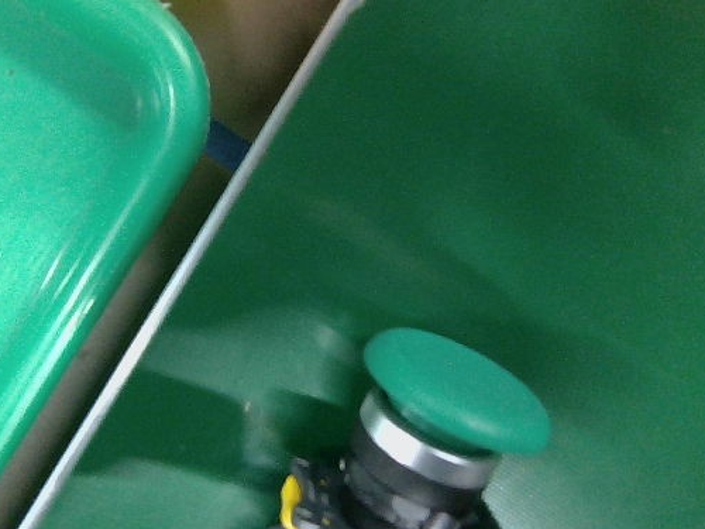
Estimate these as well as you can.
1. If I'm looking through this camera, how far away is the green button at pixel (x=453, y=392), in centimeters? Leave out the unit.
12.5
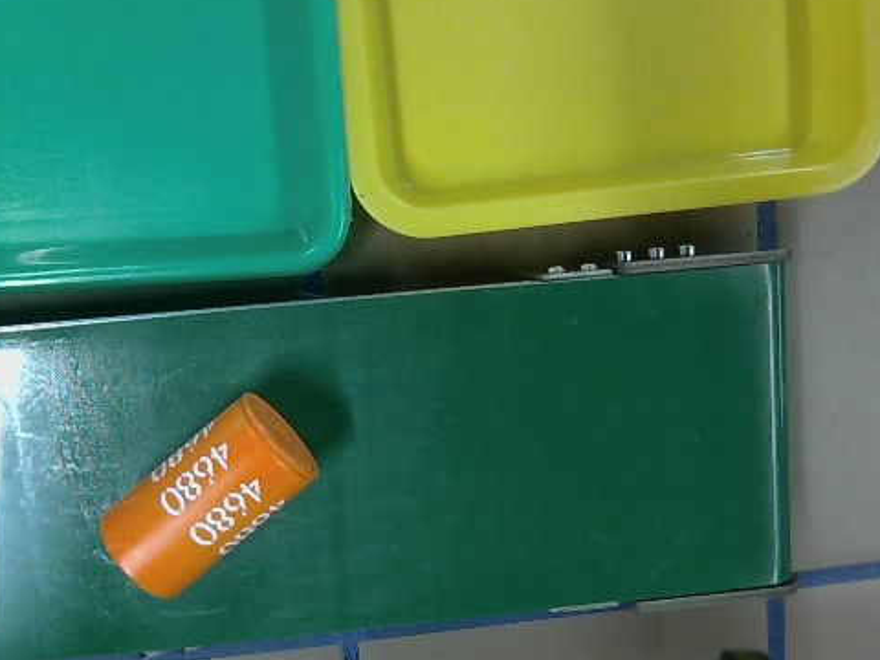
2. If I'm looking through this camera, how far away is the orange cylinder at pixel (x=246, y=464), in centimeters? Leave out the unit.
34.0
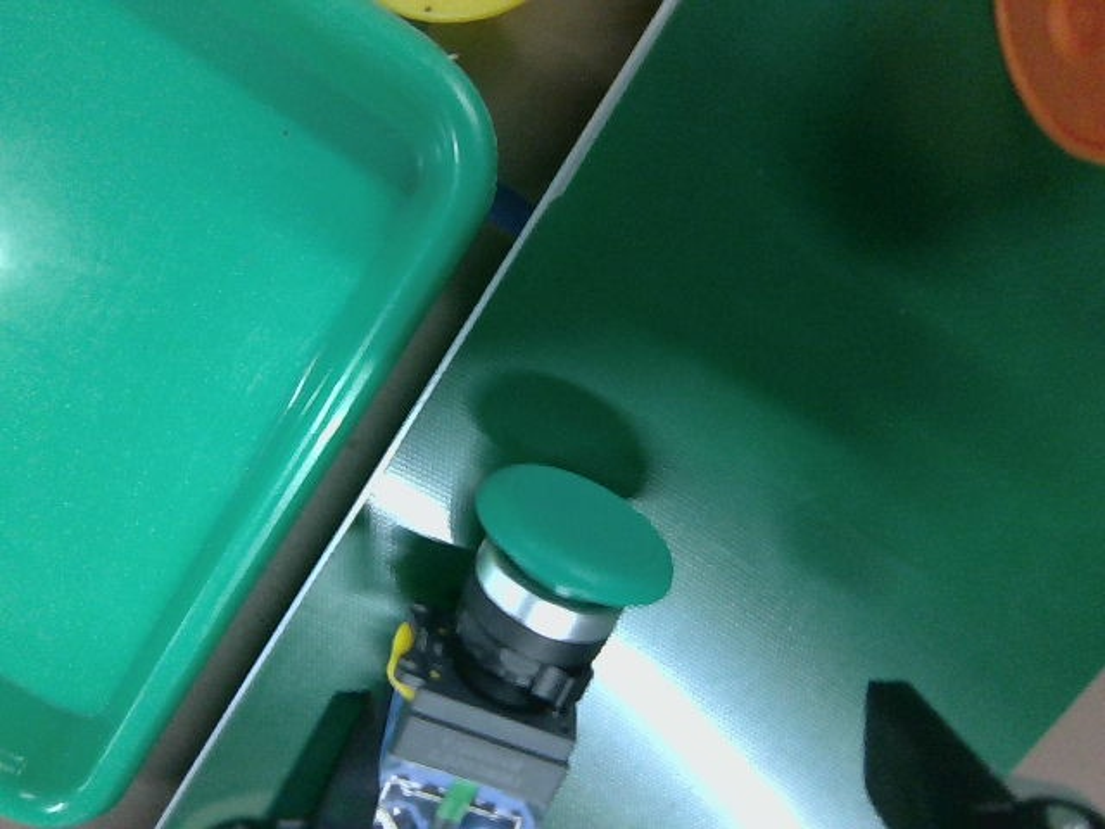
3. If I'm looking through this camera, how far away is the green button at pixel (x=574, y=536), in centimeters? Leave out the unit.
14.3
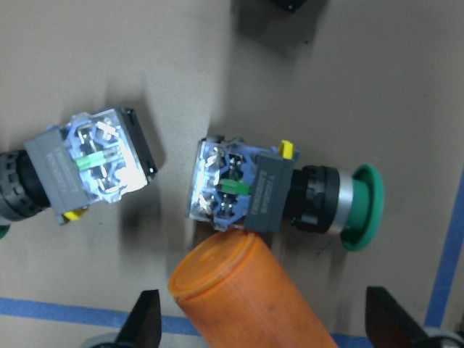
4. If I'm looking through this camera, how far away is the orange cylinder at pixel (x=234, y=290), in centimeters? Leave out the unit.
13.1
